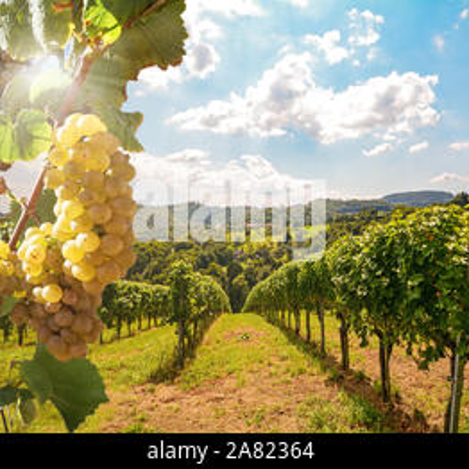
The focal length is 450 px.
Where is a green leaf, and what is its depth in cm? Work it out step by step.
Location: (65, 385)
Opposite edges: (22, 362), (97, 405)
Apparent size = √((97 - 22)² + (405 - 362)²) = 86 px
True size ≈ 8.8 cm
Depth = focal length × true size / apparent size = 450 × 8.8 / 86 = 46.0 cm
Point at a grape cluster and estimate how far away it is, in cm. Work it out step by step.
Location: (56, 298)
Opposite edges: (31, 228), (77, 357)
Apparent size = √((77 - 31)² + (357 - 228)²) = 137 px
True size ≈ 9.7 cm
Depth = focal length × true size / apparent size = 450 × 9.7 / 137 = 31.9 cm
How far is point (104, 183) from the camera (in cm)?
29.6
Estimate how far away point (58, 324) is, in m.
0.314
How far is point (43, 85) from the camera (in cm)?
36.2
